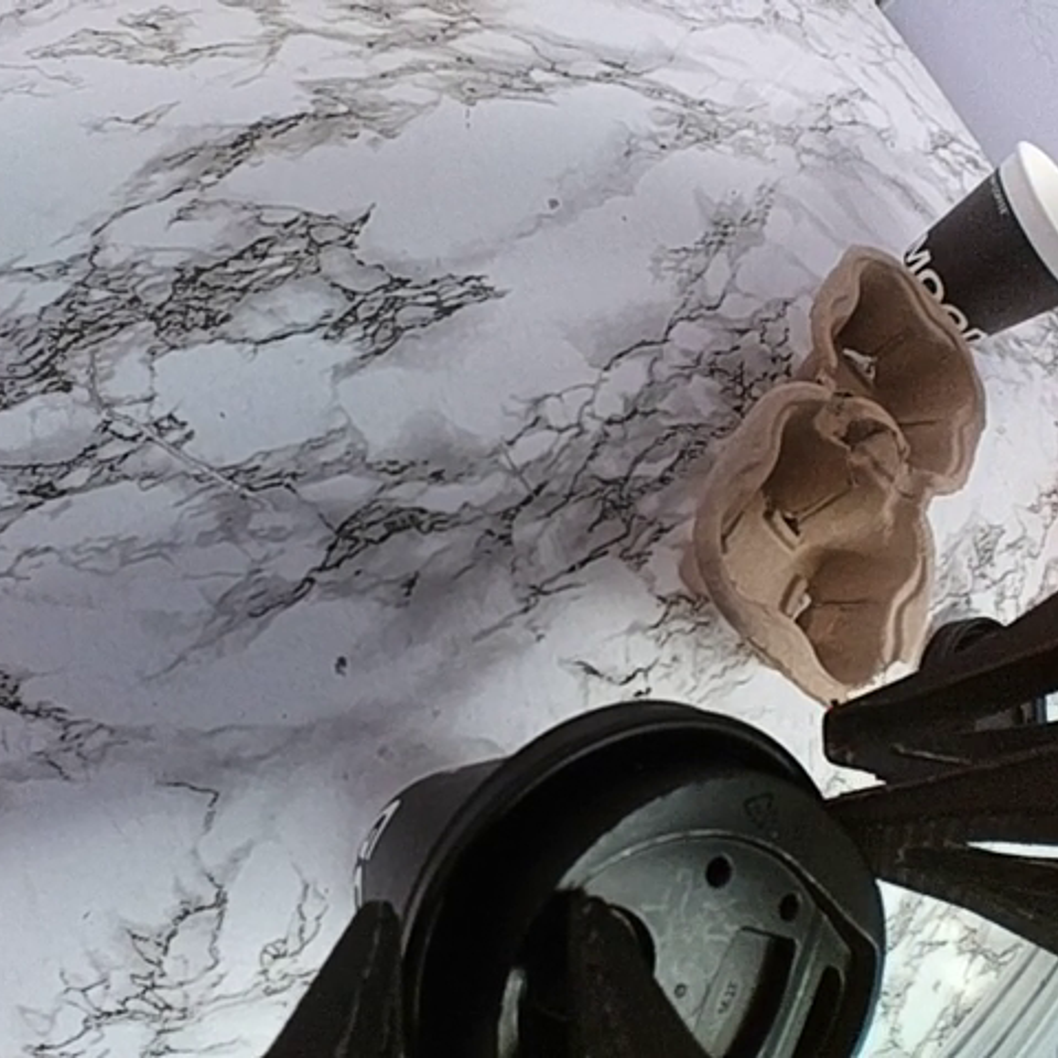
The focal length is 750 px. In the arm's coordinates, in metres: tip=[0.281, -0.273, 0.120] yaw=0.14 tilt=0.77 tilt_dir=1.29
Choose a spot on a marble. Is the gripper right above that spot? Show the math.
Marble: at (278, 358)
Going straight down, the gripper lands at: (483, 930)
Offset right in the picture ≈ -0.023 m
Offset up in the picture ≈ 0.143 m
Picture right, in the arm's axes = (cos(yaw), sin(yaw)) = (cos(0.14), sin(0.14)) = (0.990, 0.140)
Picture up, in the arm's axes = (-sin(yaw), cos(yaw)) = (-0.140, 0.990)
Move = offset right × picture right + offset up × picture up = -0.023 × (0.990, 0.140) + 0.143 × (-0.140, 0.990) = (-0.043, 0.138) m
Target = tip + move = (0.281, -0.273) + (-0.043, 0.138) = (0.238, -0.135) m
Length of the move = √((-0.043)² + 0.138²) = 0.145 m
Lined up (within 0.02 m)? 0.145 ≥ 0.02, so no
